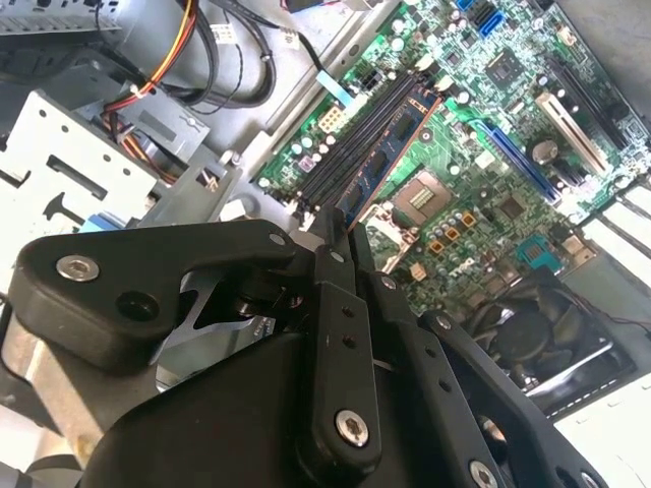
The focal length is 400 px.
distance from camera to pixel (589,410): 25.2 centimeters
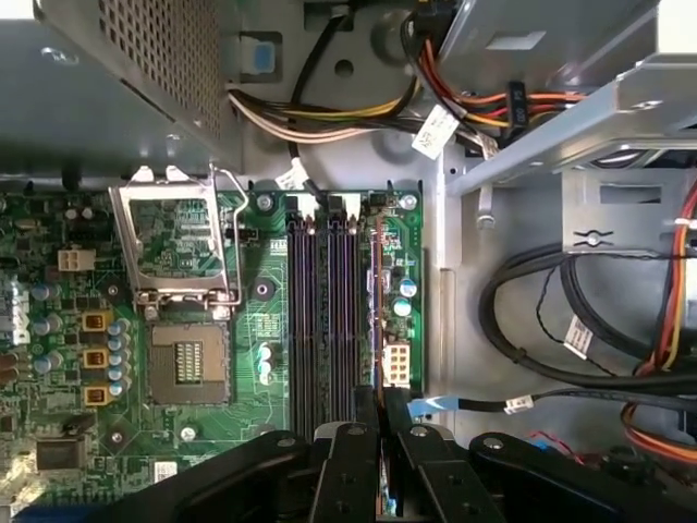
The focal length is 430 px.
distance from camera to pixel (63,301): 21.2 centimeters
